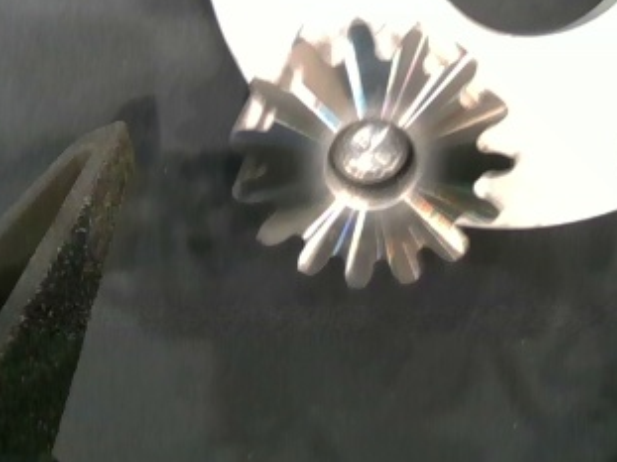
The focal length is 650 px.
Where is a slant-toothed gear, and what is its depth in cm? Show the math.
Location: (358, 131)
Opposite edges: (365, 24), (373, 264)
Apparent size = sqrt((373 - 365)^2 + (264 - 24)^2) = 240 px
True size ≈ 4.3 cm
Distance = focal length * true size / apparent size = 650 * 4.3 / 240 = 11.6 cm
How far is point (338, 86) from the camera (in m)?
0.11
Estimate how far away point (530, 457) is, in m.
0.18
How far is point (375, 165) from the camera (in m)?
0.11
